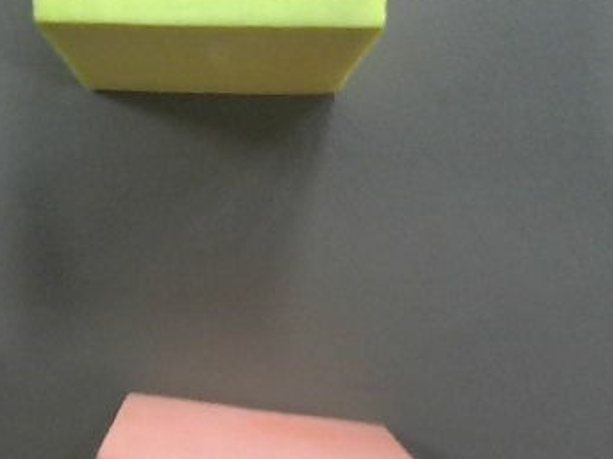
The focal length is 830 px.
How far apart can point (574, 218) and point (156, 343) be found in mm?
112

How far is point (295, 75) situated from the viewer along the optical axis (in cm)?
19.3

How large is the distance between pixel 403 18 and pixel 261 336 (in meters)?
0.090

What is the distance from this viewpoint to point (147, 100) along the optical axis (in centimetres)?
21.2

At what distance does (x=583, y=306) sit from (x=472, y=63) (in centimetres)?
6.8

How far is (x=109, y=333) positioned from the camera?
0.688ft

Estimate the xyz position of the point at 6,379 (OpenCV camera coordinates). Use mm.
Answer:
(-77, 38, 206)

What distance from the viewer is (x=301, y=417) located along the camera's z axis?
207 millimetres

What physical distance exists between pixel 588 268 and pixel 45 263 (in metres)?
0.139

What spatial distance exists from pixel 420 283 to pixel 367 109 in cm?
4.7

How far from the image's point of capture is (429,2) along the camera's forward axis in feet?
0.721

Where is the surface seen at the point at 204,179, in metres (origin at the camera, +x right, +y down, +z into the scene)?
(-0.026, -0.013, 0.214)

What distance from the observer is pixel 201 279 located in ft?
0.697

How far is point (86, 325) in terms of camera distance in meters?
0.209

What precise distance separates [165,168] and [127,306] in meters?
0.037

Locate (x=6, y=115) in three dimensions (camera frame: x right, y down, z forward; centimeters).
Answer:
(-7.8, -3.0, 20.9)

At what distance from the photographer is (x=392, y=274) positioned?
0.217 metres

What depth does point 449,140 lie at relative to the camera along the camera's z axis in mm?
220
